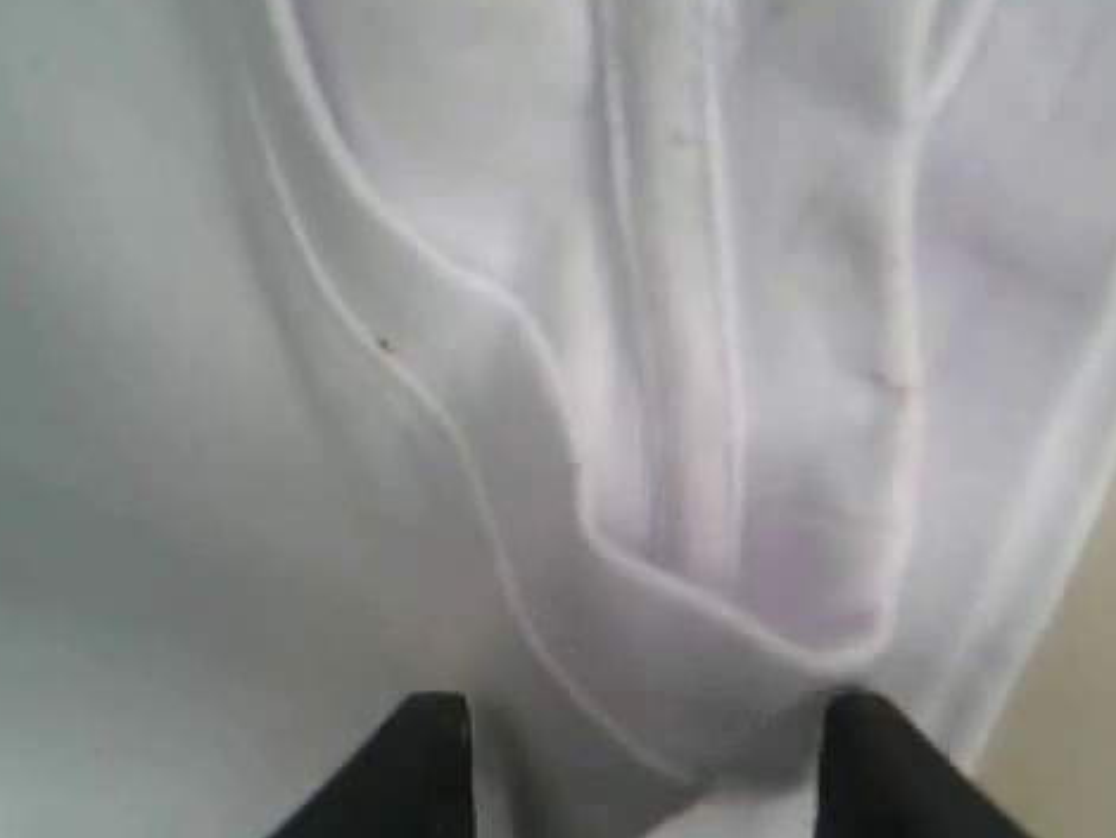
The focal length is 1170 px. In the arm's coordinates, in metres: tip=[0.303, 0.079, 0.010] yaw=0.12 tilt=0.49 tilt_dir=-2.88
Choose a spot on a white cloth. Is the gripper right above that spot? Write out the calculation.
White cloth: at (623, 335)
Spot straight below the gripper: (676, 720)
Error right in the image ≈ -0.010 m
Error up in the image ≈ 0.041 m
Image right, in the arm's axes = (cos(yaw), sin(yaw)) = (cos(0.12), sin(0.12)) = (0.993, 0.120)
Image up, in the arm's axes = (-sin(yaw), cos(yaw)) = (-0.120, 0.993)
Move = error right · image right + error up · image up = -0.010 · (0.993, 0.120) + 0.041 · (-0.120, 0.993) = (-0.015, 0.040) m
Goal = tip + move = (0.303, 0.079) + (-0.015, 0.040) = (0.288, 0.119) m
Length of the move = √((-0.015)² + 0.040²) = 0.043 m
Lined up (within 0.02 m)? 0.043 ≥ 0.02, so no
